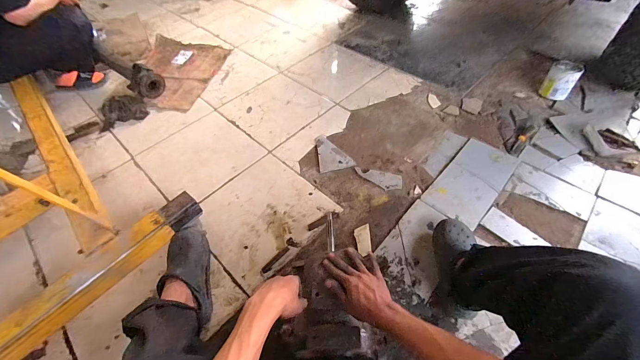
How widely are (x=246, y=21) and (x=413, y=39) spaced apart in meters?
1.041

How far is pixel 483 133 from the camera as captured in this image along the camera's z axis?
46.69 inches

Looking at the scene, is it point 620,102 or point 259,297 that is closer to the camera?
point 259,297

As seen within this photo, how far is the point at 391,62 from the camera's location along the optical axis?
4.888 ft

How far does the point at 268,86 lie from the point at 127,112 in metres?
0.652

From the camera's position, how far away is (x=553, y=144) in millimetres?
1148

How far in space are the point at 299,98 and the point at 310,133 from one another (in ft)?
0.813

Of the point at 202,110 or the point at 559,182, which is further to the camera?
the point at 202,110

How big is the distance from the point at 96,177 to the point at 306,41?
125.1 cm

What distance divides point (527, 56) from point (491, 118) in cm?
56.0

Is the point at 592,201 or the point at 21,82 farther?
the point at 21,82

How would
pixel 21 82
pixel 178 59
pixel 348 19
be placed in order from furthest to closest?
pixel 348 19 → pixel 178 59 → pixel 21 82

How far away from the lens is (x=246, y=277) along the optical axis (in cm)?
85.4

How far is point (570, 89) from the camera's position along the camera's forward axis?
1209 millimetres

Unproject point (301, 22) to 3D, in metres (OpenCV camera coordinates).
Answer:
(-0.121, -1.015, 1.870)

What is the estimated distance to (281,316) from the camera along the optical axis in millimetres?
434

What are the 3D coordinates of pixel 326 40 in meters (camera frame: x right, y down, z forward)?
(0.039, -0.807, 1.679)

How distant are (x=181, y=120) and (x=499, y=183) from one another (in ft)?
4.324

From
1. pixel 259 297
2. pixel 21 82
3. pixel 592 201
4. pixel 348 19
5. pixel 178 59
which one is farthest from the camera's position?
pixel 348 19

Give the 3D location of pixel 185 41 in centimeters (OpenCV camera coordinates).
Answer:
(-80.7, -83.2, 173.7)

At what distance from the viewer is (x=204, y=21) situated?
1910mm

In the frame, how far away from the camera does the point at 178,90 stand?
1432mm

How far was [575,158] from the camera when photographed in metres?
1.056
